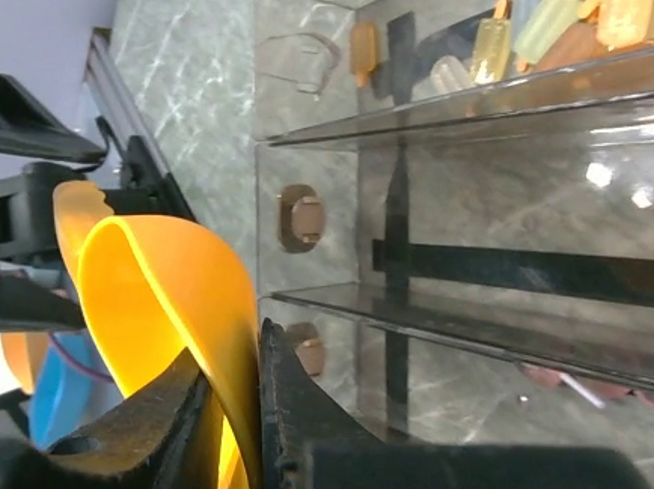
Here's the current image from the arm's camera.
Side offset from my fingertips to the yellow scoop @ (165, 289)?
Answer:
15mm left
